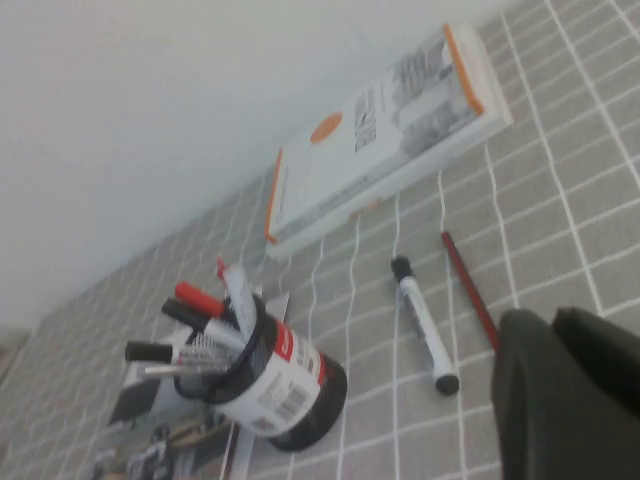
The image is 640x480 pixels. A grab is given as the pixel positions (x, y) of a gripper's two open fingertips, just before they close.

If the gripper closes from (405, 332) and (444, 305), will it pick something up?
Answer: Yes

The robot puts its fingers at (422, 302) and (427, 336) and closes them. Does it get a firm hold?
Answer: No

